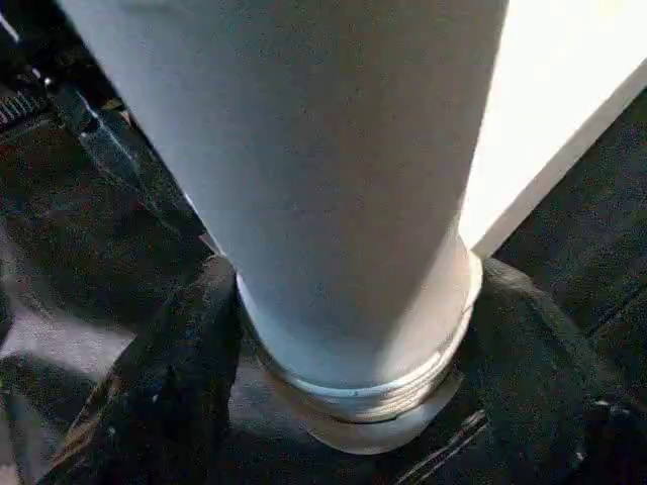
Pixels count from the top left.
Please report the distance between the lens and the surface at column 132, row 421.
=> about 59 mm
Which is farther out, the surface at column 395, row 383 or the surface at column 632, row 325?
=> the surface at column 632, row 325
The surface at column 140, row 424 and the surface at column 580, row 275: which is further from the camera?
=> the surface at column 580, row 275
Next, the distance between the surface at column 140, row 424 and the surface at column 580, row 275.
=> about 137 mm
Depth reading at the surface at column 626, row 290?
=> about 128 mm
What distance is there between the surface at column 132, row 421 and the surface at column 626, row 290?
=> about 145 mm
